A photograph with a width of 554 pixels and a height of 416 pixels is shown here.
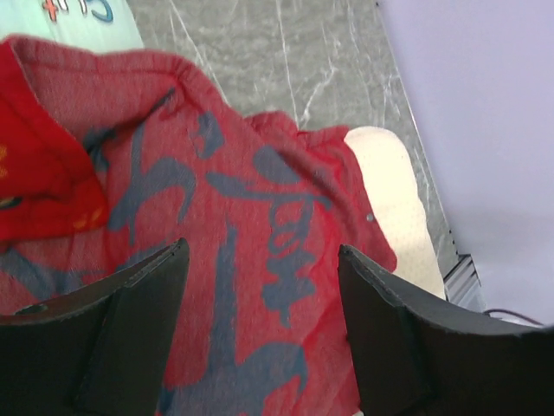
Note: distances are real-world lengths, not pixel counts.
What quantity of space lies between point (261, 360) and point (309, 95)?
1.465ft

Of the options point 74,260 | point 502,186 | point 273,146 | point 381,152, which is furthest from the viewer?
point 502,186

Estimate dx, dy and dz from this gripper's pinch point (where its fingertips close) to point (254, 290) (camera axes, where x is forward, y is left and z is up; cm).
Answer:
(19.3, 1.5, -6.4)

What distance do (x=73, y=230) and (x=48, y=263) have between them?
0.034 m

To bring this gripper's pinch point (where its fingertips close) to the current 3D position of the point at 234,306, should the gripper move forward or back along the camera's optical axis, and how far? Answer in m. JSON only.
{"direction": "forward", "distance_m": 0.177}

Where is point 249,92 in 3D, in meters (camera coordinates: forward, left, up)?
(0.514, 0.039, 0.179)

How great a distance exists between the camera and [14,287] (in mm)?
270

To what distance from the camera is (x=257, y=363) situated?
32.1 cm

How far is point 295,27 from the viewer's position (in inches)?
23.82

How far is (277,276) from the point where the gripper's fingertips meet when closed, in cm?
21.8

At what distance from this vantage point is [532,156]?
723 mm

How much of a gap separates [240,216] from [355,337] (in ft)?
0.789

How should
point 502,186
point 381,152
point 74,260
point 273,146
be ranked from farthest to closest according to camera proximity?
point 502,186 → point 381,152 → point 273,146 → point 74,260

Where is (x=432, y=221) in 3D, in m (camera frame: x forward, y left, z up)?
(0.800, -0.372, -0.027)

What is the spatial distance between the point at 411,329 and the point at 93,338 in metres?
0.069

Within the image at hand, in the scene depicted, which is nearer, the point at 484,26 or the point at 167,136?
the point at 167,136

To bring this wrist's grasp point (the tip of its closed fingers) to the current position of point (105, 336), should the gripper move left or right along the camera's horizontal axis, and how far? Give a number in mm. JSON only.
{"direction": "left", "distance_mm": 34}

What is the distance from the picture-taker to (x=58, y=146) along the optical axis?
0.259 m

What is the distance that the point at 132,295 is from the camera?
94mm

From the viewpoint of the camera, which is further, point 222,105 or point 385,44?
point 385,44

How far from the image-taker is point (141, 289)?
0.326ft

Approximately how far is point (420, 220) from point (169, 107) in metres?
0.468

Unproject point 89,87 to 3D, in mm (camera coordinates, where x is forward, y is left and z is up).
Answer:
(277, 154, 101)

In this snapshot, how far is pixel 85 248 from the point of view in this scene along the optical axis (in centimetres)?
30.1

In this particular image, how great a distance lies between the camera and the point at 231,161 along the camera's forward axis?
0.356 metres

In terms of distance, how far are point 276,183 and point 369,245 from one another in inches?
7.75

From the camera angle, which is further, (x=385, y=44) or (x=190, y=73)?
(x=385, y=44)
